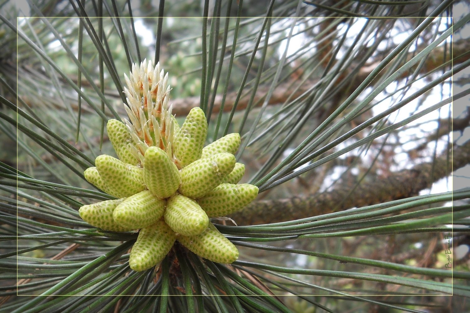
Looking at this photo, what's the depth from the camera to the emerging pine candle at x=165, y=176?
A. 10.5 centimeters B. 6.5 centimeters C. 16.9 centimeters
C

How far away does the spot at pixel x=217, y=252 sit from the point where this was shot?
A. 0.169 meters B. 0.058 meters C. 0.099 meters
A

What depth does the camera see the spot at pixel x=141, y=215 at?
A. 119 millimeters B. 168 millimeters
B

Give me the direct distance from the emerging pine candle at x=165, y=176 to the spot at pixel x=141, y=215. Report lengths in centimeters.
1.5 centimeters

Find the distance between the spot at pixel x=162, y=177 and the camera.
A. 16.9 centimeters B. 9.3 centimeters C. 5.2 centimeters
A

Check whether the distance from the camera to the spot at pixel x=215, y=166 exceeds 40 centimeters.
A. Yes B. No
B

